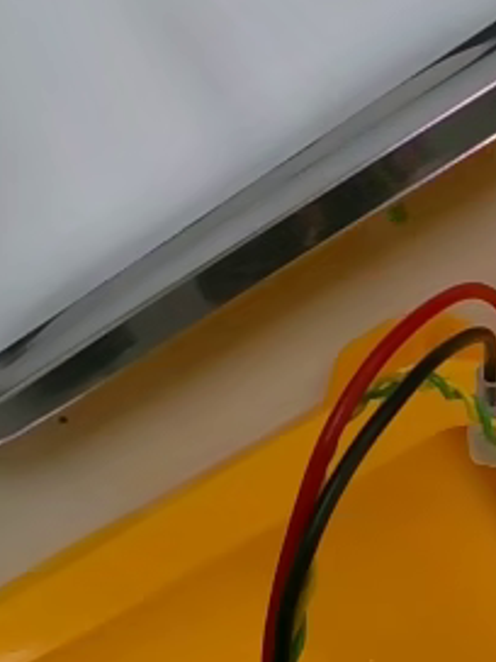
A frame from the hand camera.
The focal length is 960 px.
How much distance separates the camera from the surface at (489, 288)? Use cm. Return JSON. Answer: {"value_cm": 25.0}
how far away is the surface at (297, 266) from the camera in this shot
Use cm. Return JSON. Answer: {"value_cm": 26.2}
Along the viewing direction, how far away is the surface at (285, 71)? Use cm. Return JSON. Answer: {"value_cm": 24.3}
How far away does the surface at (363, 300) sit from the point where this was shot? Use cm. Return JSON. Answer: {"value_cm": 26.3}
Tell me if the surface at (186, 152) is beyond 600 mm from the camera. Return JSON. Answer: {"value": false}
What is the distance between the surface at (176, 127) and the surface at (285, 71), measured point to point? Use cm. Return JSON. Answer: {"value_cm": 3.2}
